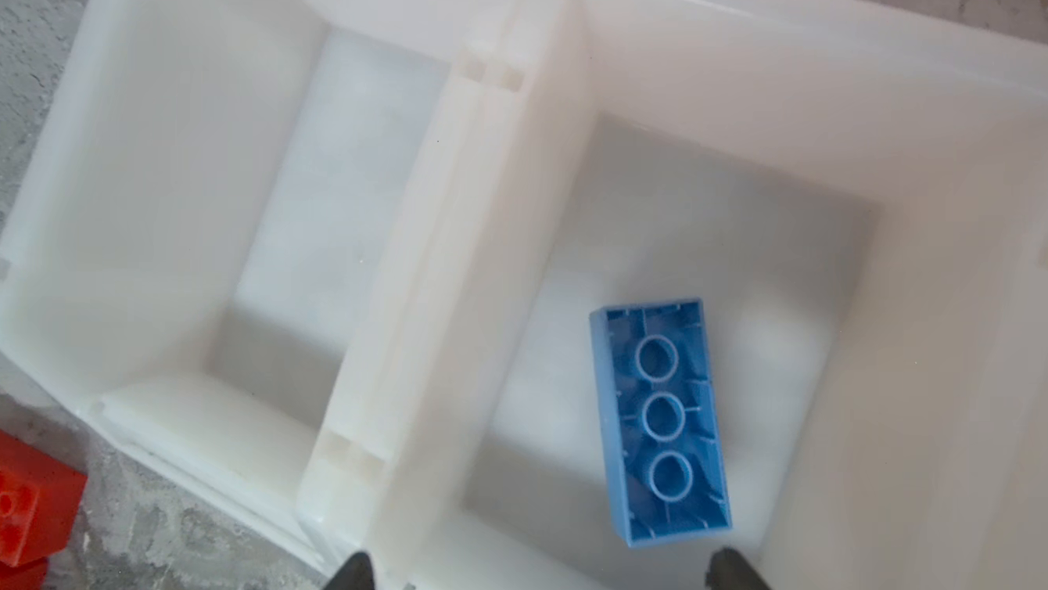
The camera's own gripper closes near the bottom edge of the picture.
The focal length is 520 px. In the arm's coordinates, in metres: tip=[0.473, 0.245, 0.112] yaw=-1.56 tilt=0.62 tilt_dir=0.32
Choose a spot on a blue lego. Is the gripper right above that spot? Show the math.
Blue lego: at (658, 422)
Going straight down, the gripper lands at: (593, 469)
Gap right in the picture ≈ 0.022 m
Gap up in the picture ≈ 0.019 m
Picture right, in the arm's axes = (cos(yaw), sin(yaw)) = (cos(-1.56), sin(-1.56)) = (0.011, -1.000)
Picture up, in the arm's axes = (-sin(yaw), cos(yaw)) = (1.000, 0.011)
Move = gap right × picture right + gap up × picture up = 0.022 × (0.011, -1.000) + 0.019 × (1.000, 0.011) = (0.019, -0.022) m
Goal = tip + move = (0.473, 0.245) + (0.019, -0.022) = (0.492, 0.223) m
Length of the move = √(0.019² + (-0.022)²) = 0.029 m
Lined up (within 0.02 m)? 0.029 ≥ 0.02, so no
